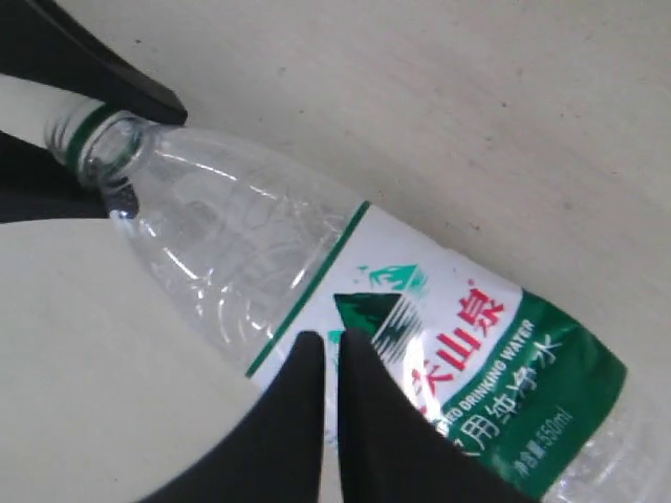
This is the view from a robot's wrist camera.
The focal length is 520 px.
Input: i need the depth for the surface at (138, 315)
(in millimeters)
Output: Somewhere near 228 millimeters.
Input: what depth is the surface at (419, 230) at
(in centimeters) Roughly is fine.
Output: The camera is 19 centimeters from the surface at (419, 230).
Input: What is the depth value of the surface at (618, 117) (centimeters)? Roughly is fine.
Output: Close to 18 centimeters.
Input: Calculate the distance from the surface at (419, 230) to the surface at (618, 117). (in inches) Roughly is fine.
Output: 3 inches or so.
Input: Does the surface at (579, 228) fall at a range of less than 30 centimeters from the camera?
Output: yep
